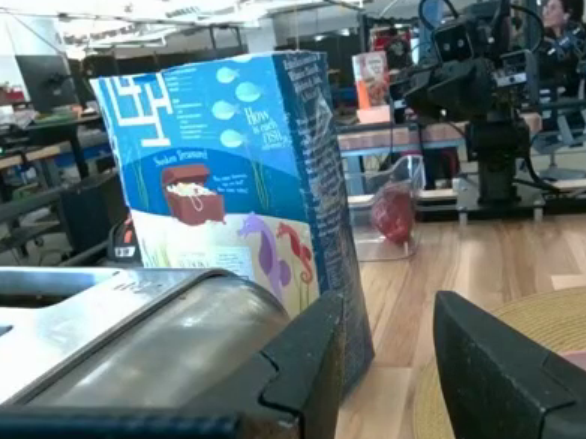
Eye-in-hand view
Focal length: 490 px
Q1. The spot at (484, 30) and the spot at (385, 125): which one is nearer to the camera? Return JSON.
A1. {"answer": "spot at (484, 30)"}

Q2. Checking: how far is the spot at (18, 171) from the spot at (484, 30)? (Unit: metres) Return JSON.
A2. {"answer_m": 4.011}

Q3. Would the spot at (436, 258) be more than 0.3 m from the camera in this shot? Return JSON.
A3. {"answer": true}

Q4. What's the distance from my viewpoint to the spot at (18, 171)? (Unit: metres) Return JSON.
A4. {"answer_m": 3.876}

Q5. What distance separates the spot at (243, 90) from the camera? (Unit: metres) Return JSON.
A5. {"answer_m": 0.323}

Q6. Find the distance between the spot at (239, 345) and the camera. (Unit: metres) Return JSON.
A6. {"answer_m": 0.174}

Q7. Looking at this photo, what's the depth of the spot at (173, 119)? (Unit: metres) Return JSON.
A7. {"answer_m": 0.380}

